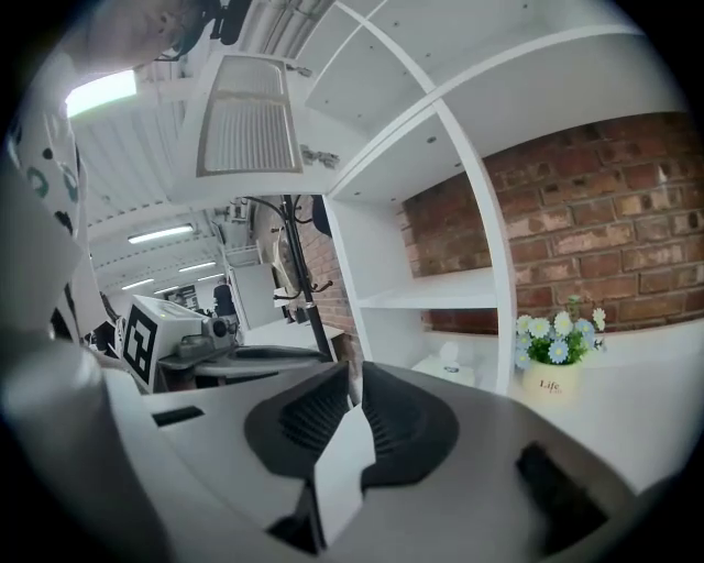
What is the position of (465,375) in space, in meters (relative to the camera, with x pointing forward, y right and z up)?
(0.332, 0.275, -0.233)

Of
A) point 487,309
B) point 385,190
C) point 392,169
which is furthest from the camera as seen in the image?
point 487,309

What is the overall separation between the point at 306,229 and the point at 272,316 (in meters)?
1.448

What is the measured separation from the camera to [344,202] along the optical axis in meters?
0.365

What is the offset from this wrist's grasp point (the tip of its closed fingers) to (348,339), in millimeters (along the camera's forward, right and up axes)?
(980, -35, -341)

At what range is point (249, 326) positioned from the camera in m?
1.895

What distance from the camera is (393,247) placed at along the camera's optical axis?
45.2 cm

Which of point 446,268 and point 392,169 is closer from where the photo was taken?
point 392,169

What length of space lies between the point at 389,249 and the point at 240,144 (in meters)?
0.431

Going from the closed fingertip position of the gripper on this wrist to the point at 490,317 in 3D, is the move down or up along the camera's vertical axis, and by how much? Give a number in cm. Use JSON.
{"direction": "down", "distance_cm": 5.3}

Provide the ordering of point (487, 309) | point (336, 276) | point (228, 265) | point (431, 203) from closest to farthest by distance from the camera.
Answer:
point (487, 309) < point (431, 203) < point (336, 276) < point (228, 265)

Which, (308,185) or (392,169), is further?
(308,185)

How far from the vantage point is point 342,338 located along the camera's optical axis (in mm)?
1144

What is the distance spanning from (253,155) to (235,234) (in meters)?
4.051

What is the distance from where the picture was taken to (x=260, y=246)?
2.713m

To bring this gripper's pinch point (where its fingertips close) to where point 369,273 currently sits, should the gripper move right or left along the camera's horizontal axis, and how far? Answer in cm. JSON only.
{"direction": "right", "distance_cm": 4.1}

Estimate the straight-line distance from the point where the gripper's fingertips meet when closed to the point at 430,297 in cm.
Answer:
17.3

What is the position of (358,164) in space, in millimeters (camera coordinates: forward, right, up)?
(260, 6, 207)

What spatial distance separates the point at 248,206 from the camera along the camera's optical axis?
90.81 inches

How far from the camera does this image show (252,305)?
196.2 cm

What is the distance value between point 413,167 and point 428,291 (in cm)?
23.7

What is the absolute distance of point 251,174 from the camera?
0.256m

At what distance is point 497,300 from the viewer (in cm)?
15.1

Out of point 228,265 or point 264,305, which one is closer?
point 264,305

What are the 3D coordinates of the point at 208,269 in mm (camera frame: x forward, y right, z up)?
(3594, -3891, 295)

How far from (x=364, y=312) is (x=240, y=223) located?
370.3 cm

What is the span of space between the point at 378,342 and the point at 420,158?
39.6 centimetres
